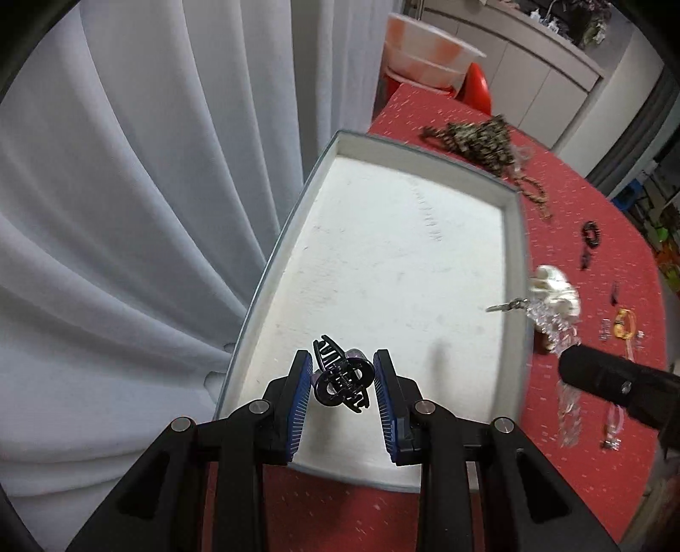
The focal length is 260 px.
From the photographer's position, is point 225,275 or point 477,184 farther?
point 225,275

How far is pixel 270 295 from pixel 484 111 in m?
0.802

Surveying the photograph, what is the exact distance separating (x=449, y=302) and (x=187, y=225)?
33.8 cm

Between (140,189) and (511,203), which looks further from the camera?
(511,203)

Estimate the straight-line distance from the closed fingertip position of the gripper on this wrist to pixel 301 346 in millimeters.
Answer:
70

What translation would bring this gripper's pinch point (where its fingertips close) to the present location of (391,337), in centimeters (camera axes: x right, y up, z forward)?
(3.8, -0.3, 6.7)

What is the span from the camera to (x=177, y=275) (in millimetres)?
303

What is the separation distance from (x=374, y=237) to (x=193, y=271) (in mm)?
249

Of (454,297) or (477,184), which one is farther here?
(477,184)

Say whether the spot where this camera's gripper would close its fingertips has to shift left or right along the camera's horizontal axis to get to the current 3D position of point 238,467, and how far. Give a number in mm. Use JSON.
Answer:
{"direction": "left", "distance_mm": 24}

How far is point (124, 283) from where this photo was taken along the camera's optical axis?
0.247 meters

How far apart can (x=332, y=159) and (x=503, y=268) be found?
211 mm

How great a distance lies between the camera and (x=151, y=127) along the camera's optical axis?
0.557 ft

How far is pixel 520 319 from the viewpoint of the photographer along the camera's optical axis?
0.614 feet

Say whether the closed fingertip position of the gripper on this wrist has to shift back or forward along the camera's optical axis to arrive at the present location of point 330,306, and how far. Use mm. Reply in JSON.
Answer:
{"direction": "forward", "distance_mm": 74}

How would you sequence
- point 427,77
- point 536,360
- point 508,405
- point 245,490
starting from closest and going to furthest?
point 245,490
point 508,405
point 536,360
point 427,77

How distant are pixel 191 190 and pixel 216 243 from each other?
4.97 inches

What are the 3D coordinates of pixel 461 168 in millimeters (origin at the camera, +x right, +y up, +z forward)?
(126, 128, 236)

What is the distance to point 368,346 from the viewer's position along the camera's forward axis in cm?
19.4

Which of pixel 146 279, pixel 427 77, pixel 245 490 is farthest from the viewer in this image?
pixel 427 77

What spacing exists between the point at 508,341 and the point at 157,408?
589 mm

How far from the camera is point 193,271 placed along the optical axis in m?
0.317

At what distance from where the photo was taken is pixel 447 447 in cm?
5.3

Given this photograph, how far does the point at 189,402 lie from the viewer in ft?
1.703

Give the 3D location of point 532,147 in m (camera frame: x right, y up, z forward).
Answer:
(0.354, 0.263, 0.337)

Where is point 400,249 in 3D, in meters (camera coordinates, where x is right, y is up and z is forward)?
(0.052, 0.035, 0.225)

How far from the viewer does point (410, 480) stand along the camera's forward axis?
15.4 centimetres
